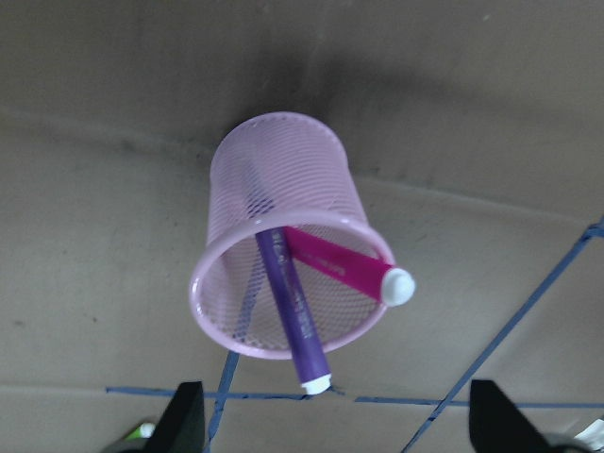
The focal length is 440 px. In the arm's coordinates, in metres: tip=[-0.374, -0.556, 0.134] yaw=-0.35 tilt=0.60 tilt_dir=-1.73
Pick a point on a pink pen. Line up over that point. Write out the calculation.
Pink pen: pixel (384, 282)
Spot straight below the gripper: (313, 270)
Error right in the image ≈ 0.021 m
Error up in the image ≈ 0.027 m (as if seen from straight overhead; perspective puts the point's pixel below the landing spot)
Image right, in the arm's axes = (cos(yaw), sin(yaw)) = (cos(-0.35), sin(-0.35)) = (0.939, -0.343)
Image up, in the arm's axes = (-sin(yaw), cos(yaw)) = (0.343, 0.939)
Move = error right × image right + error up × image up = 0.021 × (0.939, -0.343) + 0.027 × (0.343, 0.939) = (0.029, 0.018) m
Target = tip + move = (-0.374, -0.556) + (0.029, 0.018) = (-0.345, -0.538) m
Distance to move = √(0.029² + 0.018²) = 0.034 m
Lined up before the move (within 0.02 m)? 0.034 ≥ 0.02, so no
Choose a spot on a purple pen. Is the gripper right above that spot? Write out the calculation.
Purple pen: pixel (313, 372)
Spot straight below the gripper: (313, 270)
Error right in the image ≈ -0.005 m
Error up in the image ≈ -0.023 m
Image right, in the arm's axes = (cos(yaw), sin(yaw)) = (cos(-0.35), sin(-0.35)) = (0.939, -0.343)
Image up, in the arm's axes = (-sin(yaw), cos(yaw)) = (0.343, 0.939)
Move = error right × image right + error up × image up = -0.005 × (0.939, -0.343) + (-0.023) × (0.343, 0.939) = (-0.013, -0.020) m
Target = tip + move = (-0.374, -0.556) + (-0.013, -0.020) = (-0.387, -0.576) m
Distance to move = √((-0.013)² + (-0.020)²) = 0.024 m
Lined up (within 0.02 m)? 0.024 ≥ 0.02, so no
